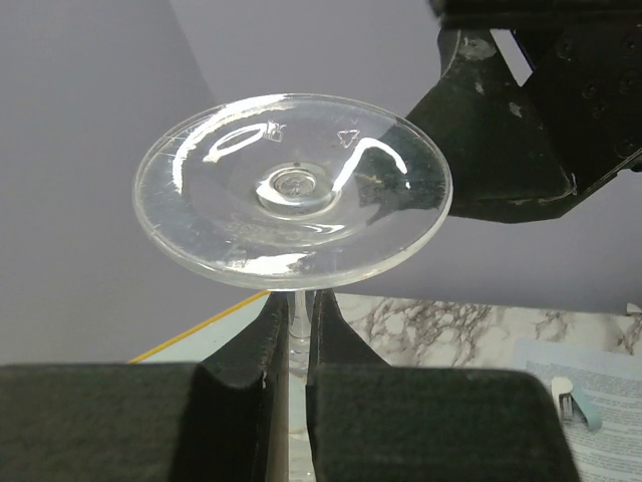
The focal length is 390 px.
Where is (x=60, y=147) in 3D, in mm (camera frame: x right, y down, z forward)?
(-362, -136, 534)

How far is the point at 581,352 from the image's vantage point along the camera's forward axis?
58.2 cm

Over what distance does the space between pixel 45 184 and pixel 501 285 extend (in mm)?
750

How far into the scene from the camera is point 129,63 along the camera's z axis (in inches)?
24.31

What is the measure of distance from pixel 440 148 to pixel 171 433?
111 millimetres

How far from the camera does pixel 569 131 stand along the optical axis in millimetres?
128

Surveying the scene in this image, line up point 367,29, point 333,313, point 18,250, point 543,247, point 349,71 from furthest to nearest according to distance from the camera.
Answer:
point 543,247 > point 349,71 > point 367,29 > point 18,250 > point 333,313

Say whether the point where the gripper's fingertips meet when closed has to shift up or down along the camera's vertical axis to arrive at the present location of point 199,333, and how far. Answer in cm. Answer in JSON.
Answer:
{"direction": "down", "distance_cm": 9.9}

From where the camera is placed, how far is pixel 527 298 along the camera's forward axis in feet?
2.37

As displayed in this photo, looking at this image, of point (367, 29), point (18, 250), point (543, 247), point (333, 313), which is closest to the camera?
point (333, 313)

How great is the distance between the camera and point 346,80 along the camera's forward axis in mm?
622

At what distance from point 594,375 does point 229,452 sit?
0.65 meters

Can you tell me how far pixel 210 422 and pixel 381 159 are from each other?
96mm

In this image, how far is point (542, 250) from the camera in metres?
0.66

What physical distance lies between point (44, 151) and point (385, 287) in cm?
64.5

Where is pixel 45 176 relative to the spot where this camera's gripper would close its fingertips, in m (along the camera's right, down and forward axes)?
(-0.365, -0.112, 0.369)

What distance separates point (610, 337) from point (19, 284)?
0.83m

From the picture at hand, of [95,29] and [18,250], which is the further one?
[95,29]

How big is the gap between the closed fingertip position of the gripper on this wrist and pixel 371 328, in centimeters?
64.3

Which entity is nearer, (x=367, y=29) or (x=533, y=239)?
(x=367, y=29)

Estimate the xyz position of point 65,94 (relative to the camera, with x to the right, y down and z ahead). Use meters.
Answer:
(-0.358, -0.209, 0.538)

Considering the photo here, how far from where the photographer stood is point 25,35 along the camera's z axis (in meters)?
0.50

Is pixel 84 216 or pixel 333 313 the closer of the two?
pixel 333 313

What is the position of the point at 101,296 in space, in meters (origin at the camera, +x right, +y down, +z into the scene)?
(-0.332, 0.076, 0.582)

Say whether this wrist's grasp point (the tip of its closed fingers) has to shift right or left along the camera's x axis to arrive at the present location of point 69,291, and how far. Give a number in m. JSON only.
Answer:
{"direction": "left", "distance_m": 0.349}

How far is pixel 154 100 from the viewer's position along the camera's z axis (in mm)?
657

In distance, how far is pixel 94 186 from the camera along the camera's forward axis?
1.882 ft
